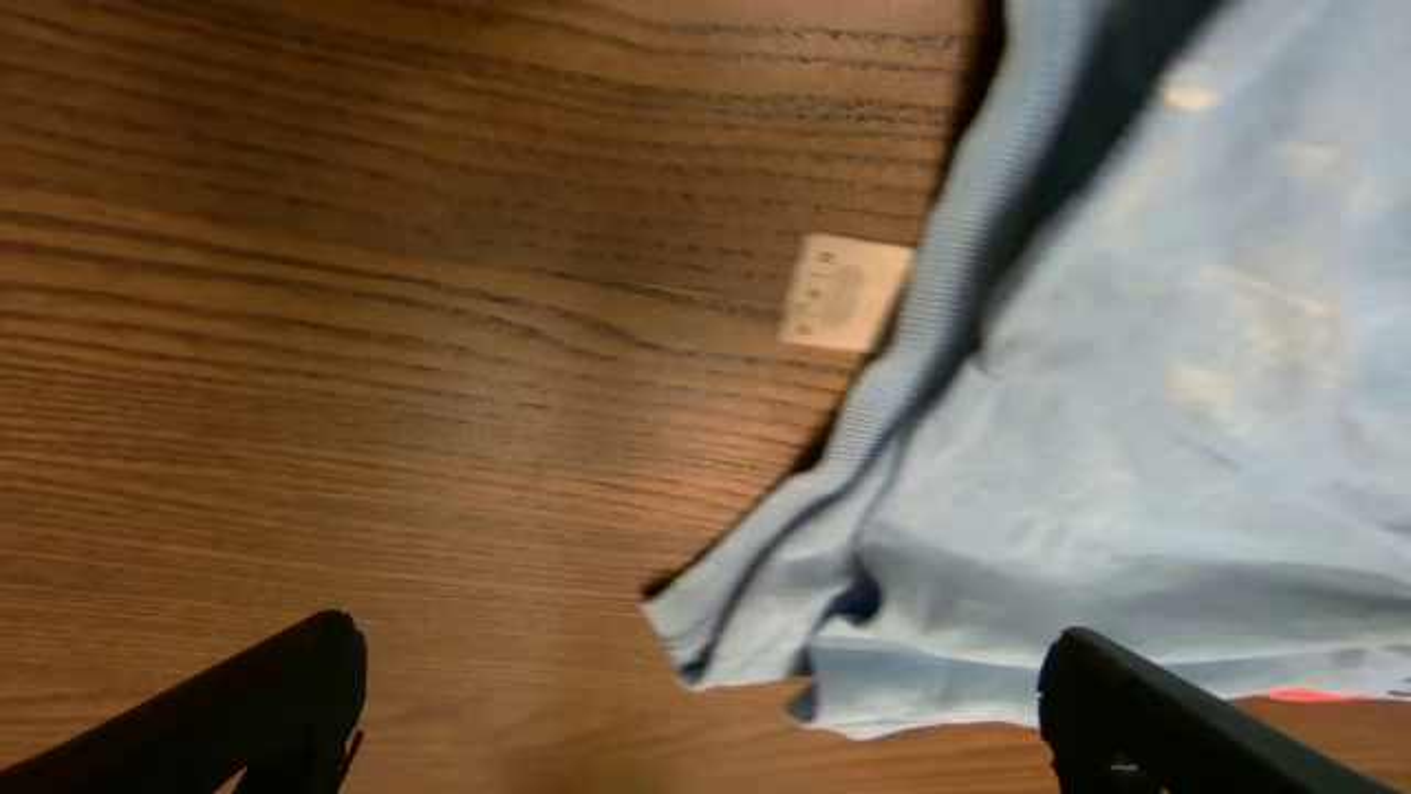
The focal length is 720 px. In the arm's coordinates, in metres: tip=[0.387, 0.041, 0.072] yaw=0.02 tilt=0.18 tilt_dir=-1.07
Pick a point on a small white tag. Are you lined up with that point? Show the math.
Small white tag: pixel (849, 272)
Spot straight below the gripper: (676, 341)
Gap right in the picture ≈ 0.037 m
Gap up in the picture ≈ 0.016 m
Picture right, in the arm's axes = (cos(yaw), sin(yaw)) = (cos(0.02), sin(0.02)) = (1.000, 0.020)
Picture up, in the arm's axes = (-sin(yaw), cos(yaw)) = (-0.020, 1.000)
Move = gap right × picture right + gap up × picture up = 0.037 × (1.000, 0.020) + 0.016 × (-0.020, 1.000) = (0.037, 0.017) m
Goal = tip + move = (0.387, 0.041) + (0.037, 0.017) = (0.424, 0.058) m
Length of the move = √(0.037² + 0.017²) = 0.041 m
Lined up (within 0.02 m)? 0.041 ≥ 0.02, so no
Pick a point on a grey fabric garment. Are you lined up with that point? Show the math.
Grey fabric garment: pixel (1125, 473)
Spot straight below the gripper: (676, 341)
Gap right in the picture ≈ 0.123 m
Gap up in the picture ≈ -0.046 m
Picture right, in the arm's axes = (cos(yaw), sin(yaw)) = (cos(0.02), sin(0.02)) = (1.000, 0.020)
Picture up, in the arm's axes = (-sin(yaw), cos(yaw)) = (-0.020, 1.000)
Move = gap right × picture right + gap up × picture up = 0.123 × (1.000, 0.020) + (-0.046) × (-0.020, 1.000) = (0.124, -0.044) m
Goal = tip + move = (0.387, 0.041) + (0.124, -0.044) = (0.511, -0.003) m
Length of the move = √(0.124² + (-0.044)²) = 0.132 m
Lined up (within 0.02 m)? 0.132 ≥ 0.02, so no
